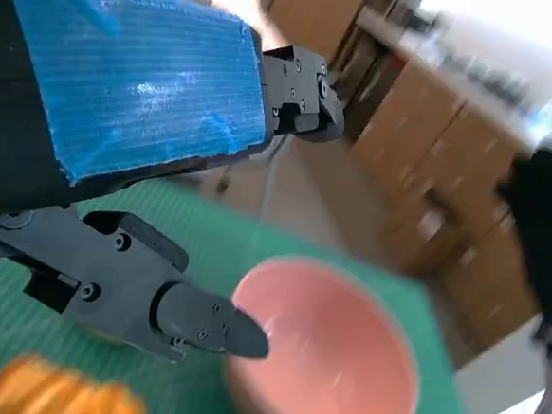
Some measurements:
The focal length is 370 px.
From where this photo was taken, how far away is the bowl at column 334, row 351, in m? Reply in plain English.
Approximately 0.4 m.

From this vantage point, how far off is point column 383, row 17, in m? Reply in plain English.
3.1 m or so.

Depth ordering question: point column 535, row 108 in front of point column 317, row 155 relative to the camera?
Yes

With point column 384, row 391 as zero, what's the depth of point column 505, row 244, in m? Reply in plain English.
That's about 1.3 m.

